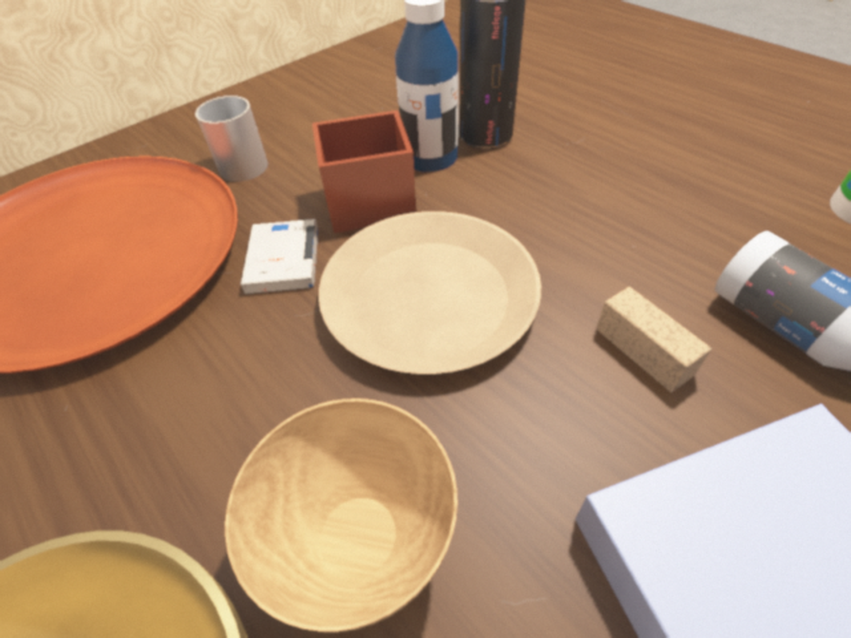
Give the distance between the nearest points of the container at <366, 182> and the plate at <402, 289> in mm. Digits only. 12
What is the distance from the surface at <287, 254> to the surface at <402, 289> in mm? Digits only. 94
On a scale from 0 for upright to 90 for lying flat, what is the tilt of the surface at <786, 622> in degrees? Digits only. 90
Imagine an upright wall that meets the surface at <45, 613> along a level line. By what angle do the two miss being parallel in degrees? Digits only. 30
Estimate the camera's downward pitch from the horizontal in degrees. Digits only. 50
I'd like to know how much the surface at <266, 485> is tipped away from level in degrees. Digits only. 65
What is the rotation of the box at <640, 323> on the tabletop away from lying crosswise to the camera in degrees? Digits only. 56
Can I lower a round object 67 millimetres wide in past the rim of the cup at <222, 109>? No
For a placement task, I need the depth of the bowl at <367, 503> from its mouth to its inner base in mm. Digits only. 51
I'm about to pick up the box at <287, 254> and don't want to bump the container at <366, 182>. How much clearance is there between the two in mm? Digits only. 13
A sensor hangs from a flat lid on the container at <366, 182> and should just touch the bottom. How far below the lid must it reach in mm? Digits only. 60
